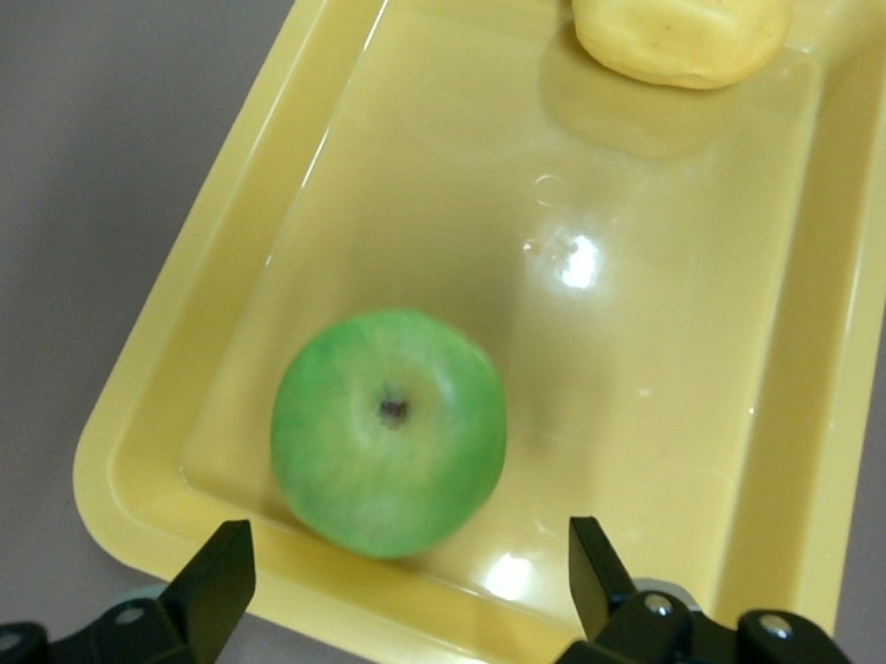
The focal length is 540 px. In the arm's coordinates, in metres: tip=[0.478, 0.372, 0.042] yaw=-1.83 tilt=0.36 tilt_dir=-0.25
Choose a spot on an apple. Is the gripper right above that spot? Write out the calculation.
Apple: pixel (389, 428)
Going straight down, the gripper lands at: (411, 529)
Error right in the picture: about -0.004 m
Error up in the picture: about 0.029 m
Picture right, in the arm's axes = (cos(yaw), sin(yaw)) = (cos(-1.83), sin(-1.83)) = (-0.256, -0.967)
Picture up, in the arm's axes = (-sin(yaw), cos(yaw)) = (0.967, -0.256)
Move = error right * picture right + error up * picture up = -0.004 * (-0.256, -0.967) + 0.029 * (0.967, -0.256) = (0.029, -0.004) m
Target = tip + move = (0.478, 0.372) + (0.029, -0.004) = (0.507, 0.368) m
Distance to move = sqrt(0.029^2 + (-0.004)^2) = 0.029 m
Lined up (within 0.02 m)? 0.029 >= 0.02, so no
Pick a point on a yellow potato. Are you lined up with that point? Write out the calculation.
Yellow potato: pixel (702, 44)
Going straight down, the gripper lands at: (411, 529)
Error right in the picture: about 0.121 m
Error up in the picture: about 0.187 m
Picture right, in the arm's axes = (cos(yaw), sin(yaw)) = (cos(-1.83), sin(-1.83)) = (-0.256, -0.967)
Picture up, in the arm's axes = (-sin(yaw), cos(yaw)) = (0.967, -0.256)
Move = error right * picture right + error up * picture up = 0.121 * (-0.256, -0.967) + 0.187 * (0.967, -0.256) = (0.150, -0.165) m
Target = tip + move = (0.478, 0.372) + (0.150, -0.165) = (0.628, 0.207) m
Distance to move = sqrt(0.150^2 + (-0.165)^2) = 0.223 m
Lined up (within 0.02 m)? 0.223 >= 0.02, so no
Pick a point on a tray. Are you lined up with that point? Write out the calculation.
Tray: pixel (659, 256)
Going straight down, the gripper lands at: (411, 529)
Error right in the picture: about 0.105 m
Error up in the picture: about 0.104 m
Picture right, in the arm's axes = (cos(yaw), sin(yaw)) = (cos(-1.83), sin(-1.83)) = (-0.256, -0.967)
Picture up, in the arm's axes = (-sin(yaw), cos(yaw)) = (0.967, -0.256)
Move = error right * picture right + error up * picture up = 0.105 * (-0.256, -0.967) + 0.104 * (0.967, -0.256) = (0.074, -0.128) m
Target = tip + move = (0.478, 0.372) + (0.074, -0.128) = (0.552, 0.244) m
Distance to move = sqrt(0.074^2 + (-0.128)^2) = 0.148 m
Lined up (within 0.02 m)? 0.148 >= 0.02, so no
